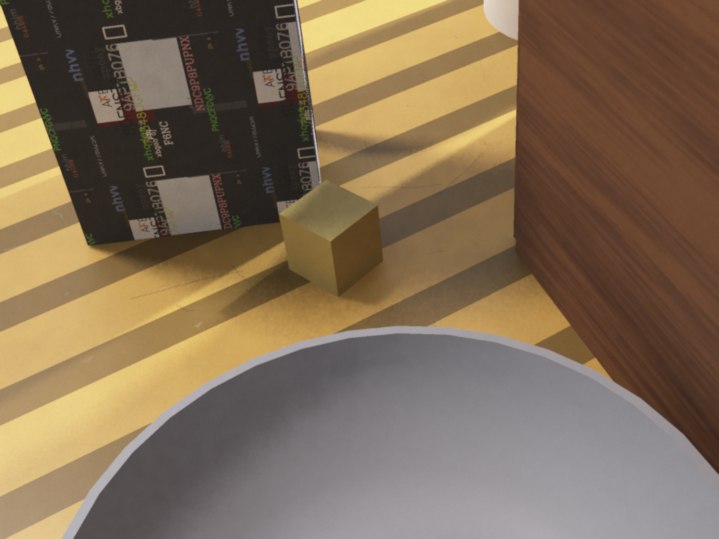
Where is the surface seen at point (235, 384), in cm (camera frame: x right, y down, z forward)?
(-3.5, 3.3, 28.0)

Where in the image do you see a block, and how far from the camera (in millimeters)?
(332, 237), 341 millimeters

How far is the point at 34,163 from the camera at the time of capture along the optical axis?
44.0 cm

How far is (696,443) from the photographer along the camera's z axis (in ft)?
0.91

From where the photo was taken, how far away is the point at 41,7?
12.74 inches

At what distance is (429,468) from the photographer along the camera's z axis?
0.941 ft

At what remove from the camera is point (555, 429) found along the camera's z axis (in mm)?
276

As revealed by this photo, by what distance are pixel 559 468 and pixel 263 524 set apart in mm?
85

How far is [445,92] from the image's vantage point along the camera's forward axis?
1.488 feet

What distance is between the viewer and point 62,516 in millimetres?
297

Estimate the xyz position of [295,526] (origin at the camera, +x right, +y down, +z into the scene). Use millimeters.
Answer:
(-18, 74, 280)

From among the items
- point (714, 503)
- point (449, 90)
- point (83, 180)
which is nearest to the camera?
point (714, 503)

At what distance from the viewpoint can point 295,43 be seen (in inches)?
13.40

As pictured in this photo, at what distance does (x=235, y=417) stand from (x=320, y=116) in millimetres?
202

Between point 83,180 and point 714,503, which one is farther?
point 83,180

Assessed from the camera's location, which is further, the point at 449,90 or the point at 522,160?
the point at 449,90

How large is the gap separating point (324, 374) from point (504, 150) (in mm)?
167

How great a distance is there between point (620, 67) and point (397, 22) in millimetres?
268
